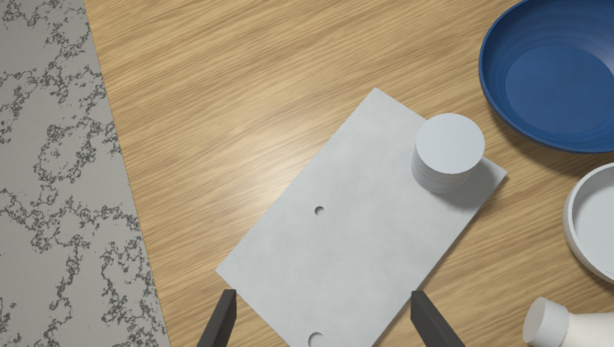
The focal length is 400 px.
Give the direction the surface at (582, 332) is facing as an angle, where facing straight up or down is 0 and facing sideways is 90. 32°
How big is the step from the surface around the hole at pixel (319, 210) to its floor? 5 mm
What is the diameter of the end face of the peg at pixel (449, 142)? 45 mm
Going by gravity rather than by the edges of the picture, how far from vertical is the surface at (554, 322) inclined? 84°
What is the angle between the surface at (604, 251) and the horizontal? 0°
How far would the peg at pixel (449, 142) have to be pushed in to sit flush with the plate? 48 mm
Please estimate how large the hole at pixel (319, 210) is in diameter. 8 mm
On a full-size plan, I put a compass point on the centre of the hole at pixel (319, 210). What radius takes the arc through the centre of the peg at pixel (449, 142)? 102 mm
